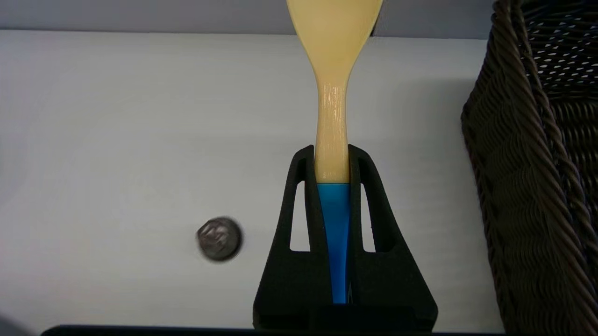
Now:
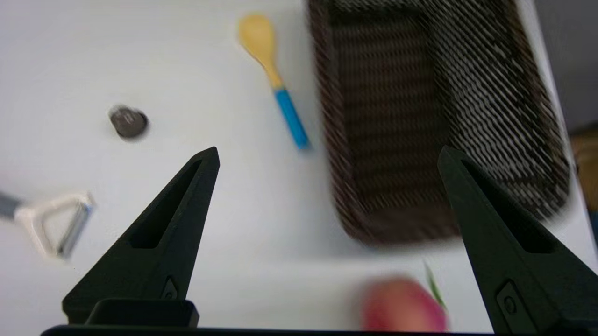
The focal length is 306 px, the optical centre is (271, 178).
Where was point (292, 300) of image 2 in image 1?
out of view
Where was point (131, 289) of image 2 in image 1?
on the gripper
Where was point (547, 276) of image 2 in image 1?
on the gripper
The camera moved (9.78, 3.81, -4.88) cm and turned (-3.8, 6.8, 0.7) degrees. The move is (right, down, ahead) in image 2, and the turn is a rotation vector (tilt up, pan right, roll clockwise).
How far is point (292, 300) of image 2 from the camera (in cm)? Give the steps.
Same point in image 1: out of view, so can't triangulate
Depth ≈ 36.8 cm
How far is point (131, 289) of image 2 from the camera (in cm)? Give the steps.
Same point in image 1: it moves with the camera, so can't triangulate
Depth ≈ 6.9 cm
